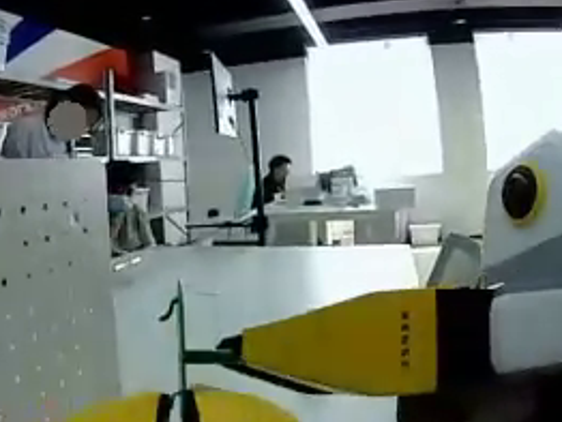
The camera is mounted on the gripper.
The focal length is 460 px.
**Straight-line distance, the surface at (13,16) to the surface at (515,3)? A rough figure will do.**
I'd say 525 cm.

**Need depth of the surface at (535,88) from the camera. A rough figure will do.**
It's about 516 cm away.

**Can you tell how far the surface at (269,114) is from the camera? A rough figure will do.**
Roughly 572 cm from the viewpoint.

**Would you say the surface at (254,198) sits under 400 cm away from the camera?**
Yes

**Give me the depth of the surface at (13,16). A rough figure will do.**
The camera is 304 cm from the surface at (13,16).

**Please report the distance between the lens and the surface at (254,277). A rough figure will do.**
Depth: 148 cm.

